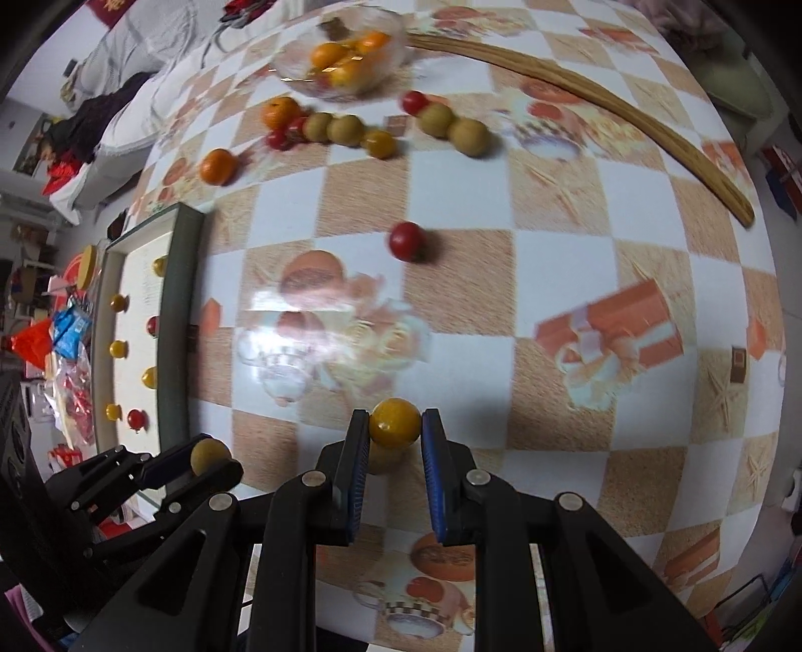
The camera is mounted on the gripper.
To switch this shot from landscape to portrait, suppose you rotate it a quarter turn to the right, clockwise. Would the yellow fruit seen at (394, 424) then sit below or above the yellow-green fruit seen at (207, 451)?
below
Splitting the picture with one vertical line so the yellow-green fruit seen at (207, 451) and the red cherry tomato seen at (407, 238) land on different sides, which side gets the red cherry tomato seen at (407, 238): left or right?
right
